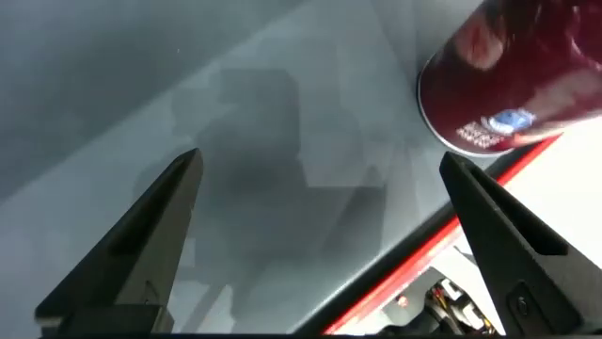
1. Distance of the point at x=207, y=122 from the lens?
166 mm
2. What's the z-distance of the point at x=555, y=80 from the camera?
100 mm
3. Work out how far the point at x=478, y=72 is from the camera's viewpoint.
121 mm
4. What's the depth to the point at x=21, y=152?
162 mm
5. More than 400 mm between the camera and the point at x=22, y=38? Write 1 for yes and 0 for no.
0
6. I'd like the distance from the camera to the point at x=153, y=15.
177 mm
